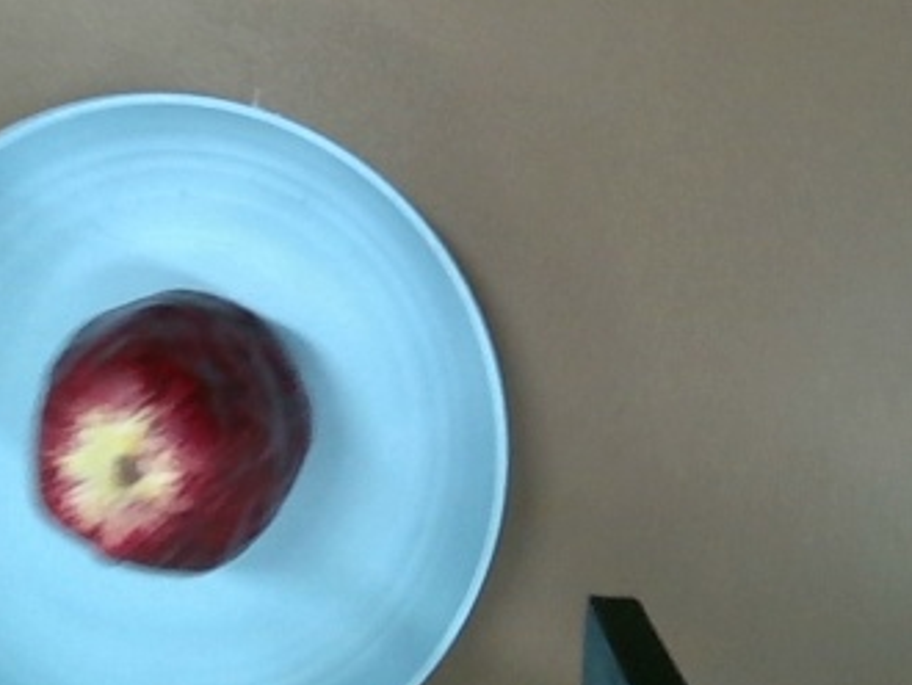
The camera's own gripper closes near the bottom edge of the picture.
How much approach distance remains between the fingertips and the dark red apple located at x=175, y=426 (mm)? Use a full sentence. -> The remaining forward travel before the fingers are even with the dark red apple located at x=175, y=426 is 77 millimeters.
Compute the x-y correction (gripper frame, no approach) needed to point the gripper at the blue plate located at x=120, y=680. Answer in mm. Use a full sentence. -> Aligning the claw with the blue plate located at x=120, y=680 in gripper coordinates takes 55 millimeters to the left and 81 millimeters down.
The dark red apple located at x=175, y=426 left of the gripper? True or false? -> True.
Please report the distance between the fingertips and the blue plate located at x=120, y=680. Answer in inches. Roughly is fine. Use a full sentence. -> From the fingertips, the distance to the blue plate located at x=120, y=680 comes to 7 inches.
